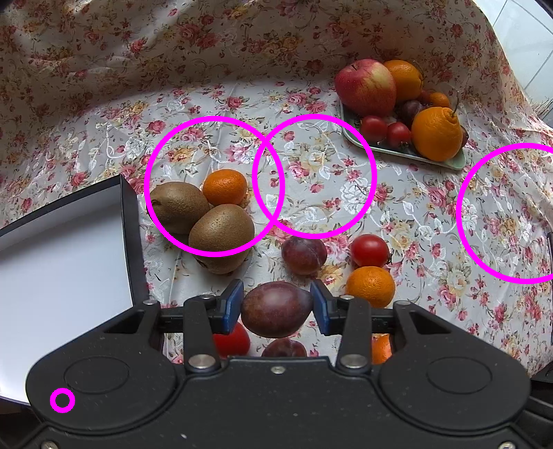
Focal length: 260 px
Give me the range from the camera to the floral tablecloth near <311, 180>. Around 25.8 cm
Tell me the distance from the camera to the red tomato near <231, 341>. Around 17.6 cm
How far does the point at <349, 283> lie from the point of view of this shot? Around 19.8 cm
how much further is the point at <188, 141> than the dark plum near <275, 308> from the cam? Around 14.6 cm
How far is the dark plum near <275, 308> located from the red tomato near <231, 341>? Around 7.8 cm
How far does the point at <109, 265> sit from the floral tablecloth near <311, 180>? Around 22.1 cm
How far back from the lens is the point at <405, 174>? Around 26.9 cm
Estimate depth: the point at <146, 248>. Around 22.1 cm
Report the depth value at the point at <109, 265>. Around 21.0 cm
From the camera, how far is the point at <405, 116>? Around 28.7 cm
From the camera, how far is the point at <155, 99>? Around 29.7 cm
